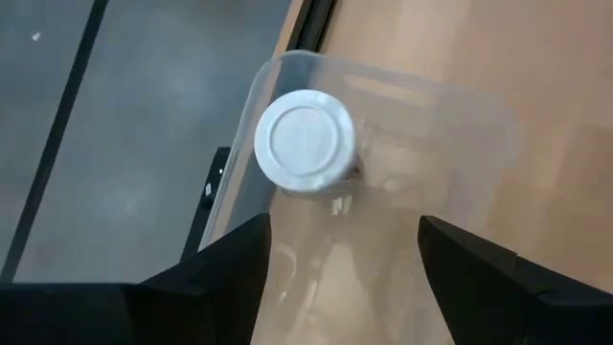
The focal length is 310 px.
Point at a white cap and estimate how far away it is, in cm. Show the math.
Pixel: (305, 130)
Opposite edges: (305, 90), (305, 192)
Size in the image = 192 − 90 = 102 px
Physical size ≈ 4.2 cm
Distance = focal length × physical size / size in the image = 310 × 4.2 / 102 = 12.8 cm
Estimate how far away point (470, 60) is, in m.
0.225
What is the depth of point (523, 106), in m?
0.216
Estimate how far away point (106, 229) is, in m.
1.208
